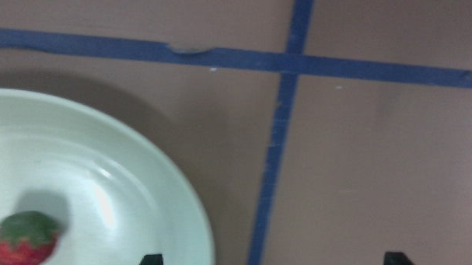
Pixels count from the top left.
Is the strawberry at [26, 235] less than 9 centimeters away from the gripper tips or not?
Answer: no
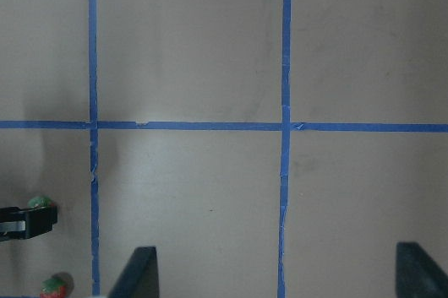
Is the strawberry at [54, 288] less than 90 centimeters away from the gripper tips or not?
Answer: yes
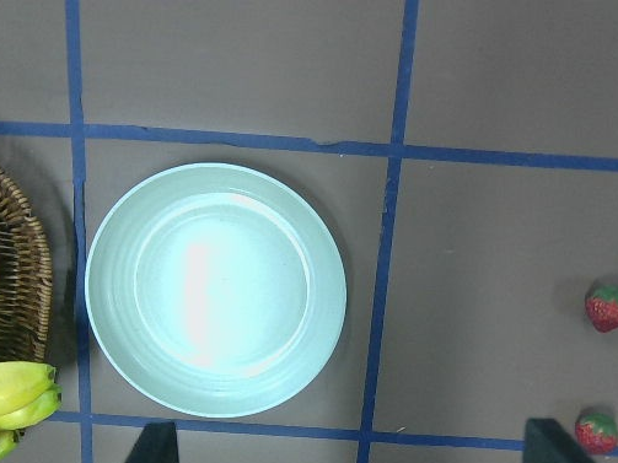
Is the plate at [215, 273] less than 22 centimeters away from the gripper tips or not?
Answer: no
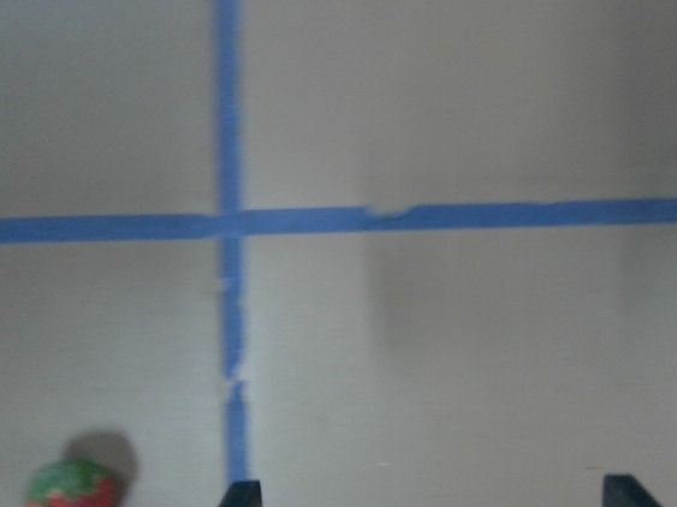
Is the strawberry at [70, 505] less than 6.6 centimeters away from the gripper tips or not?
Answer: no
